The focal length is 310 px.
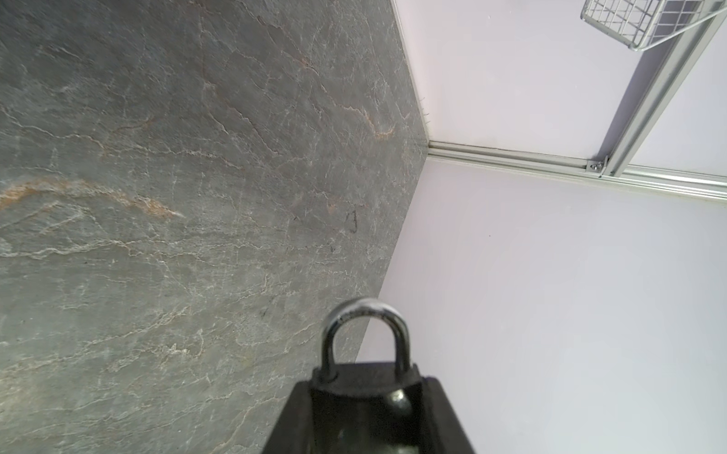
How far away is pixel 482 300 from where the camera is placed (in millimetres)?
676

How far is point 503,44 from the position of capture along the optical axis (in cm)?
51.4

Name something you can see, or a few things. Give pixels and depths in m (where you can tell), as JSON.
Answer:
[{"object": "black padlock", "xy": [366, 428], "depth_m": 0.080}, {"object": "shackle", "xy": [364, 333]}]

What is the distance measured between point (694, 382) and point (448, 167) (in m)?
0.583

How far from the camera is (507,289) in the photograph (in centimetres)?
66.8

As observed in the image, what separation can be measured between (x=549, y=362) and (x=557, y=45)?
1.738 feet

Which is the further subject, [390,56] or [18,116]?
[390,56]

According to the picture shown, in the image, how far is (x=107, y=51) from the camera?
7.51 inches

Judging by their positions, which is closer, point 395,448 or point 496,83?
point 395,448

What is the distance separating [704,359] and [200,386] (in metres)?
0.785

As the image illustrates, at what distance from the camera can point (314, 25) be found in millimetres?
341

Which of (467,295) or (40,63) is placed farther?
(467,295)

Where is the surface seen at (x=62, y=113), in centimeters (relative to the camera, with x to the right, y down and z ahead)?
(-17.8, -6.2, 17.9)

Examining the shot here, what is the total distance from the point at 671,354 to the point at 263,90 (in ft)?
2.518

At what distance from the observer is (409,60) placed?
0.572 metres

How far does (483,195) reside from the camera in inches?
29.35

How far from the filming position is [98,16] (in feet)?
0.602

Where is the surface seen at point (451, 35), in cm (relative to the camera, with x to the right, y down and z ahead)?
(15.2, -31.1, 53.4)
